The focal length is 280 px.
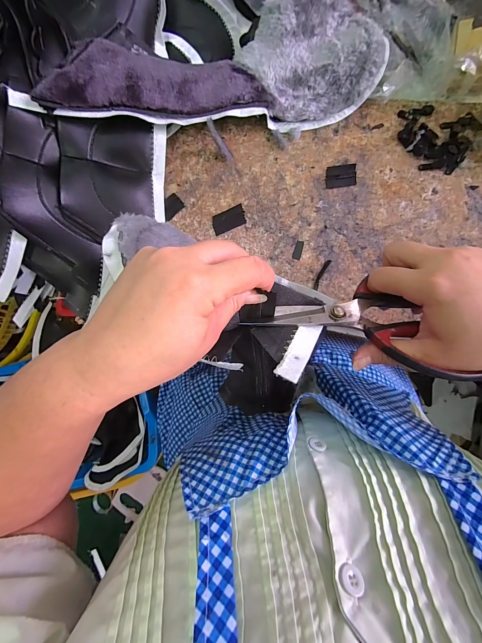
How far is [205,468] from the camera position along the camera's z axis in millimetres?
209

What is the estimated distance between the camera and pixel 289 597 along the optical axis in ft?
0.490

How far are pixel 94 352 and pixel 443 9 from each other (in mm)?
546

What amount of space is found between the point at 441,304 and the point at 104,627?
26.3 cm

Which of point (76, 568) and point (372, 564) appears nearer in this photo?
point (372, 564)

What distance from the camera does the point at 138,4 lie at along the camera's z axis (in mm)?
330

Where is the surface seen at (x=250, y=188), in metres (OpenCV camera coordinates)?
(0.013, -0.182, 0.367)

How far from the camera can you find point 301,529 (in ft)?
0.563

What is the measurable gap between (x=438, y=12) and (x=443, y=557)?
21.87 inches

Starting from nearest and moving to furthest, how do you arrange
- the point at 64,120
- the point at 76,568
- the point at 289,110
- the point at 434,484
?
the point at 434,484
the point at 76,568
the point at 64,120
the point at 289,110

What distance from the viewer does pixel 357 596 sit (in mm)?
151

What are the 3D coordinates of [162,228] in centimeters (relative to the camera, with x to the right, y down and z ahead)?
(-7.4, -8.9, 25.8)

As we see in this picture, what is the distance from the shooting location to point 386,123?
34.3 centimetres

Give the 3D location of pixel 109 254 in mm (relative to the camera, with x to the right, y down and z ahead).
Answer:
(-99, -51, 207)

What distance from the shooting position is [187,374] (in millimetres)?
420

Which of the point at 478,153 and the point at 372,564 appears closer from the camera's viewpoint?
the point at 372,564

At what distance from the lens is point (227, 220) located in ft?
1.206

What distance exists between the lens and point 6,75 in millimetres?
277

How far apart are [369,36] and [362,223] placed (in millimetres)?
223

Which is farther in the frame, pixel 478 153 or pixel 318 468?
pixel 478 153

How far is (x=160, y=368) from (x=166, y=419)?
0.317 meters

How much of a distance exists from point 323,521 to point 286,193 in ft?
1.133

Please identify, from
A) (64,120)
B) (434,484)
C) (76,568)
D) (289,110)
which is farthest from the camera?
(289,110)
